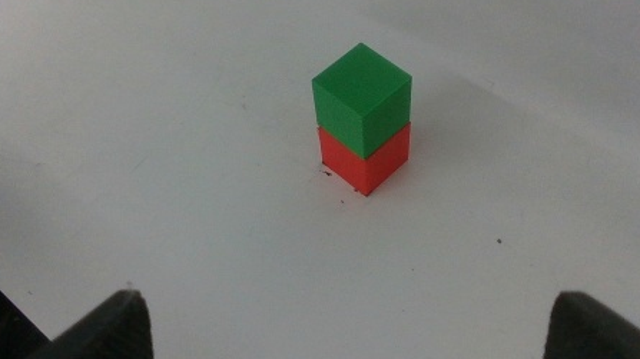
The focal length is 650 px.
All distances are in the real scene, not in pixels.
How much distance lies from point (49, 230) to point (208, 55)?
209 mm

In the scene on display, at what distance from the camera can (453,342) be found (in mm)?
442

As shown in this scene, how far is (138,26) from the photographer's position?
24.57 inches

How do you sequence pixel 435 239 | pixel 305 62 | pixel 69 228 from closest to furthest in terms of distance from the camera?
1. pixel 435 239
2. pixel 69 228
3. pixel 305 62

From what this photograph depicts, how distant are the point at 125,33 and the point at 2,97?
126 mm

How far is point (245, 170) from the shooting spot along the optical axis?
52.7 cm

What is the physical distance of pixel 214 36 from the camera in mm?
609

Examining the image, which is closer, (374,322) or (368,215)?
(374,322)

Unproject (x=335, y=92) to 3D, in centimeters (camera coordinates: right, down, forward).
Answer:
(1.1, -5.9, 43.4)

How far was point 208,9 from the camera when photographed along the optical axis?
2.058 ft

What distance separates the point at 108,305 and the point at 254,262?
0.381m

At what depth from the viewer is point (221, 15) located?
0.623 m

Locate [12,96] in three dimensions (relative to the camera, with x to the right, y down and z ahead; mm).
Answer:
(-282, -76, 591)

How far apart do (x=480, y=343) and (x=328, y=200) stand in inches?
6.03

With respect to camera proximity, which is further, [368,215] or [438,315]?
[368,215]

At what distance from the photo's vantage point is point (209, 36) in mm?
610

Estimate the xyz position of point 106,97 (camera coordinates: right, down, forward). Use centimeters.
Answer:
(-19.2, -7.3, 58.0)

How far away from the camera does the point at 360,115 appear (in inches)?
16.67

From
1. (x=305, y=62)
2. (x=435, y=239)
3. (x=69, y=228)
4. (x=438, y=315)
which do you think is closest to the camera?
(x=438, y=315)

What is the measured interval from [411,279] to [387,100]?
132 mm

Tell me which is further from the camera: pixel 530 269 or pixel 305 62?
pixel 305 62

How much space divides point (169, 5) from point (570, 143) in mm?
393

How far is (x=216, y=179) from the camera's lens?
526mm
